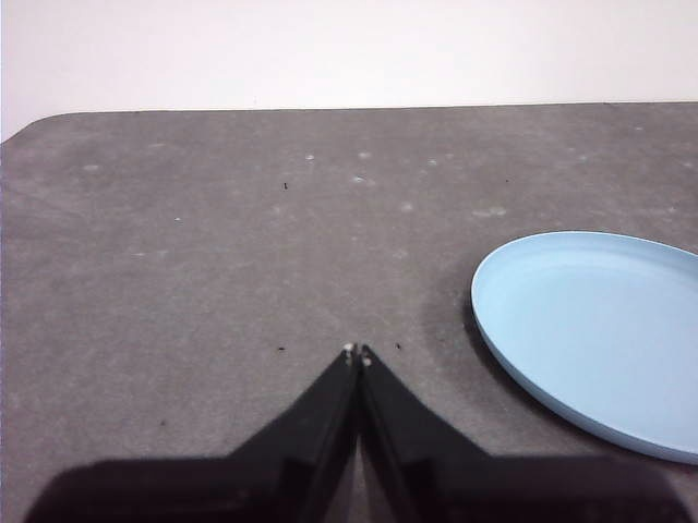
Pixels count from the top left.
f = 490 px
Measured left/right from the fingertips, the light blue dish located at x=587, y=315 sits 154 millimeters to the right.
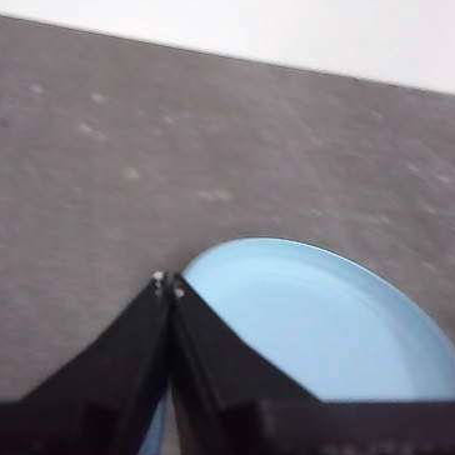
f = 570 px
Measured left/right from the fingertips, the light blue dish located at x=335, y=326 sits 121 millimeters to the right.
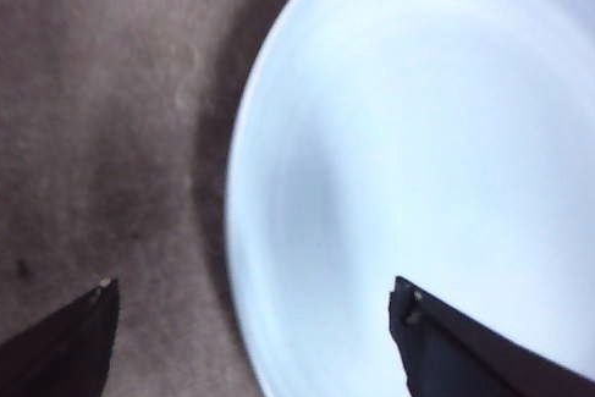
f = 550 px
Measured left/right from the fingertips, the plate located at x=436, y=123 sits 64 millimeters to the right.
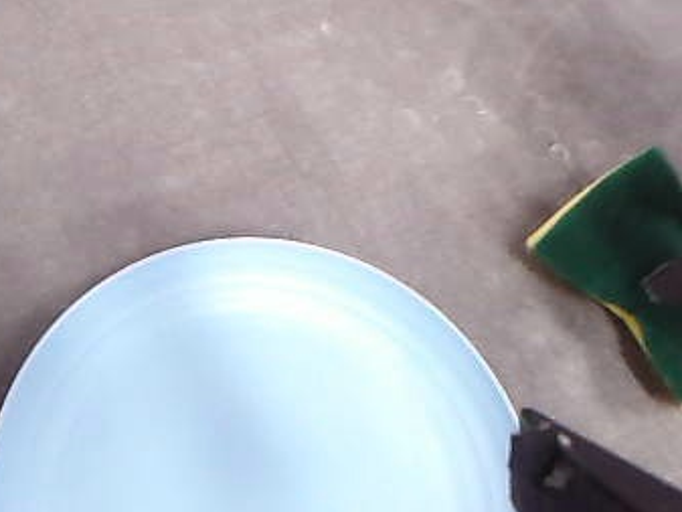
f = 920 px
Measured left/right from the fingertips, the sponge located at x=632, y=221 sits 173 millimeters to the right.
